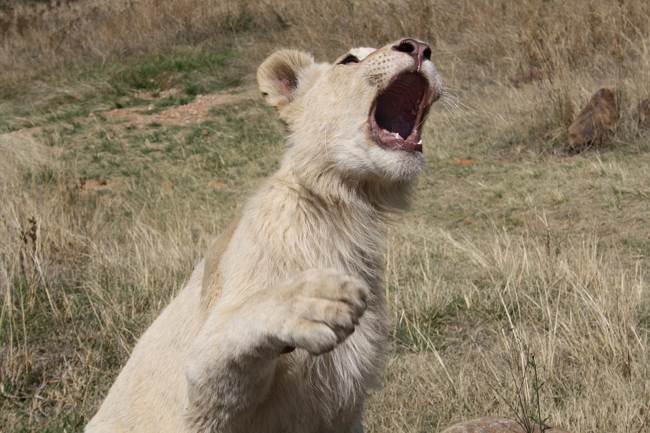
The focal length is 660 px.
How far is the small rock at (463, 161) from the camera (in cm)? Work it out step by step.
Edges: (451, 160), (475, 161)
Physical size ≈ 34.2 cm
Size in pixels = sqrt((475 - 451)^2 + (161 - 160)^2) = 24 px
Depth = focal length * physical size / size in pixels = 660 * 34.2 / 24 = 940.5 cm
